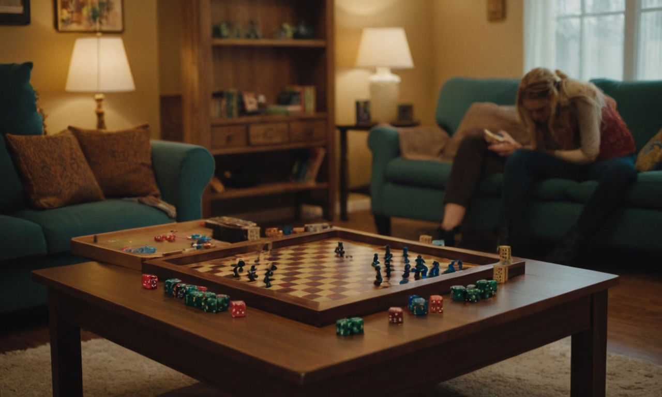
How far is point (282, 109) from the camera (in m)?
4.762
